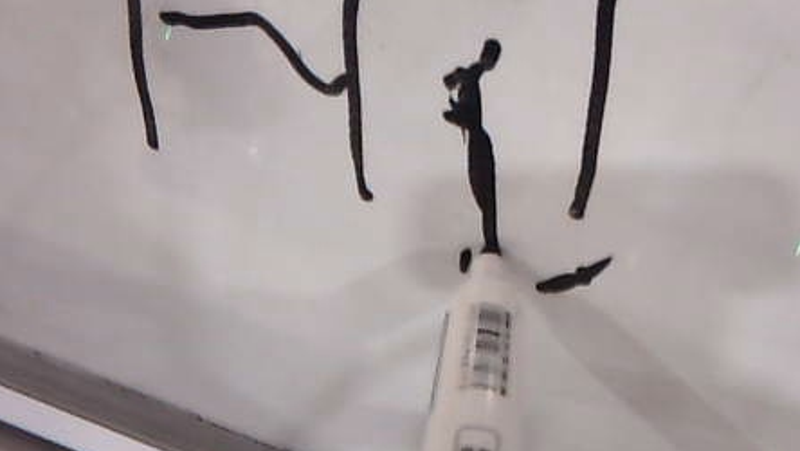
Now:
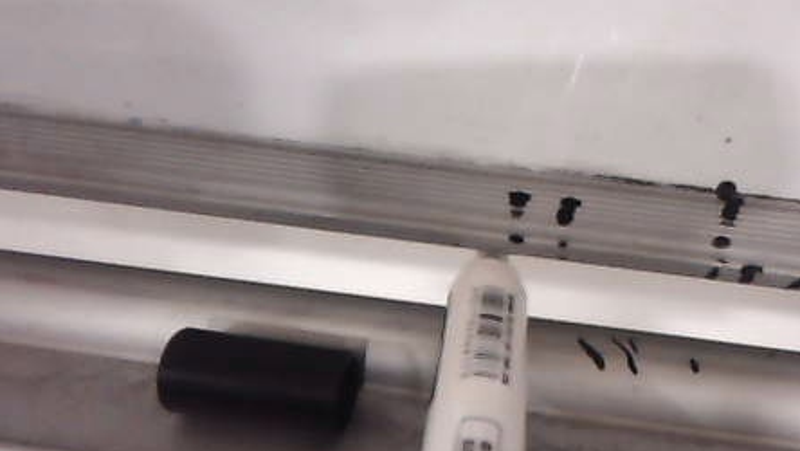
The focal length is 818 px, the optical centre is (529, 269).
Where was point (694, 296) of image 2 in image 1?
out of view
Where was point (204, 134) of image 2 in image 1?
out of view
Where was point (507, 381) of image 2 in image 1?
moved
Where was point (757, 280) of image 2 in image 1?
out of view
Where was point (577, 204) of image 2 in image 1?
out of view
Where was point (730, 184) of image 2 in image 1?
out of view
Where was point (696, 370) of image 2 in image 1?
out of view
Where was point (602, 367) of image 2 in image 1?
out of view
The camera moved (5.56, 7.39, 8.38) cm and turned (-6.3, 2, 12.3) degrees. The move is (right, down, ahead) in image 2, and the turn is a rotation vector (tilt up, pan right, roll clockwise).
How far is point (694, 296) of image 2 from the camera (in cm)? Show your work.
In image 1: out of view, so can't triangulate
Depth ≈ 15.0 cm
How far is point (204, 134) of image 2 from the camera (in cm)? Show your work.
In image 1: out of view, so can't triangulate
Depth ≈ 14.8 cm
